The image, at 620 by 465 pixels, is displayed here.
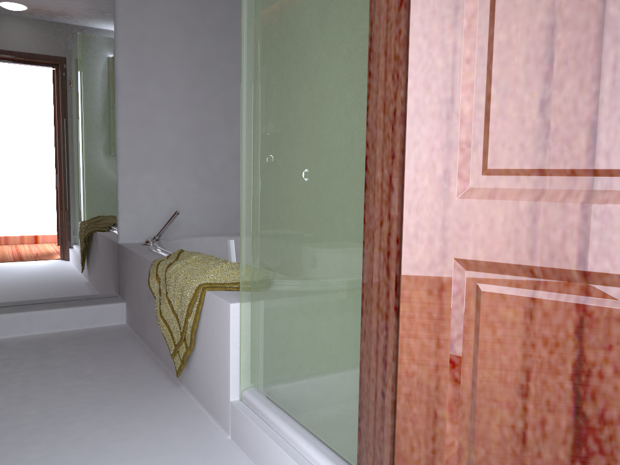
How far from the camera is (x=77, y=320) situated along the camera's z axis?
9.81ft

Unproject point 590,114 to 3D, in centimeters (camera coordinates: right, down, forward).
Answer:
(36, -15, 69)

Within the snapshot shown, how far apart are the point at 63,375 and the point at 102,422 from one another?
0.56 meters

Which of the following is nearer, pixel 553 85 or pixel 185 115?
pixel 553 85

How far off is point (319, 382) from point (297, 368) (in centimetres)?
11

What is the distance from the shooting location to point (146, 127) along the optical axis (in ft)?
10.7

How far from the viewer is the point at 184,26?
3.32 metres

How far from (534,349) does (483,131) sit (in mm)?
319

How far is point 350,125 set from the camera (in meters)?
1.22

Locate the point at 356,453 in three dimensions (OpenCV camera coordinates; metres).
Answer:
(0.11, 0.51, 1.25)

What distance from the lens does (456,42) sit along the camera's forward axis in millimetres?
781

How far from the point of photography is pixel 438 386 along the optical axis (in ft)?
2.74

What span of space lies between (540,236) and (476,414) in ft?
0.94

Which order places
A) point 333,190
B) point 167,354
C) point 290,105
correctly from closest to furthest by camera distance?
1. point 333,190
2. point 290,105
3. point 167,354

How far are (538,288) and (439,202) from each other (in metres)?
0.19

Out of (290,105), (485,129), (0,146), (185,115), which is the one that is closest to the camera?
(485,129)

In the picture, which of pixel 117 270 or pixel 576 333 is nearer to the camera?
pixel 576 333

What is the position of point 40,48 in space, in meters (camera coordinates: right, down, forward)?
(-1.47, -1.00, 2.92)

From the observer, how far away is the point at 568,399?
2.41 ft

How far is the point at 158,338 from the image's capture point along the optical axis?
2.51 m

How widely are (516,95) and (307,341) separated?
0.88 m

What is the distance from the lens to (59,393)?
6.91 ft

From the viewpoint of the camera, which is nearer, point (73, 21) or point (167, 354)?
point (167, 354)
